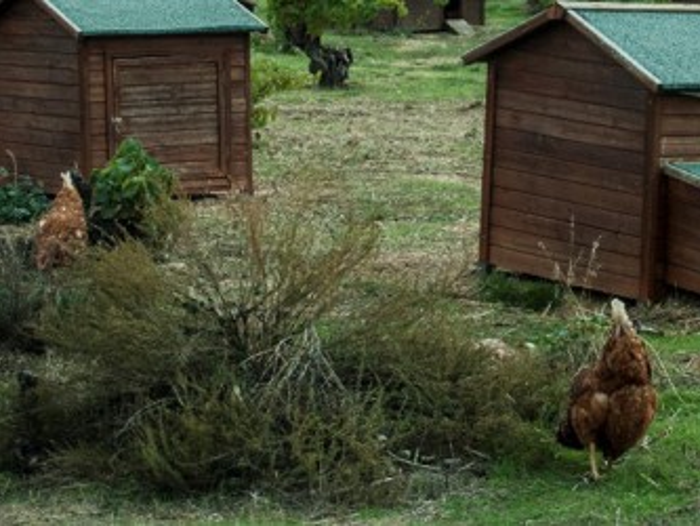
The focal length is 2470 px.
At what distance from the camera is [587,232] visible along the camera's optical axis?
48.9 feet

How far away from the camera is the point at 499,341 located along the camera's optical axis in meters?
12.1

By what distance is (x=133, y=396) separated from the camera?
10782 millimetres

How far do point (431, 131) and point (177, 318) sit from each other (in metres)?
13.5

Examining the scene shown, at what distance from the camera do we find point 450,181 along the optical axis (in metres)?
20.7

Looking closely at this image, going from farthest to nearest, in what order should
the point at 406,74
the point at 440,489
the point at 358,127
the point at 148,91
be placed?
the point at 406,74 > the point at 358,127 > the point at 148,91 > the point at 440,489

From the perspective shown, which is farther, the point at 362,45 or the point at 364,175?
the point at 362,45

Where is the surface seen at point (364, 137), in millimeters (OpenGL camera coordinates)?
(141, 1196, -23594)

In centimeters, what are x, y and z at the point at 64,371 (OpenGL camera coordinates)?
(-133, -50, -1151)

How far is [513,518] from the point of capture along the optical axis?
991cm

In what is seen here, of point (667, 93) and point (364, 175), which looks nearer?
point (667, 93)

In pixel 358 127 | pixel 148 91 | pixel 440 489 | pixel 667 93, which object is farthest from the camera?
pixel 358 127

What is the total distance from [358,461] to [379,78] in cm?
1926

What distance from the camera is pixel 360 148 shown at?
2281 centimetres

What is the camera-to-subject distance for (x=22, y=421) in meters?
10.9

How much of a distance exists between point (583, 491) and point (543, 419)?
0.89 meters

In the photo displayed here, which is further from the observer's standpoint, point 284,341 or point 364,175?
point 364,175

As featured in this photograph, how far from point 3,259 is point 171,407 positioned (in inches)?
128

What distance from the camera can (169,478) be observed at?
10271mm

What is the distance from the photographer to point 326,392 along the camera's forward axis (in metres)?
10.6

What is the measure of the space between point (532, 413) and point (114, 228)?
5.62 metres

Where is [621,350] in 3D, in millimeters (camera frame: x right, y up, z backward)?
(1130, -364, -10273)

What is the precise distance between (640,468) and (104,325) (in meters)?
2.40
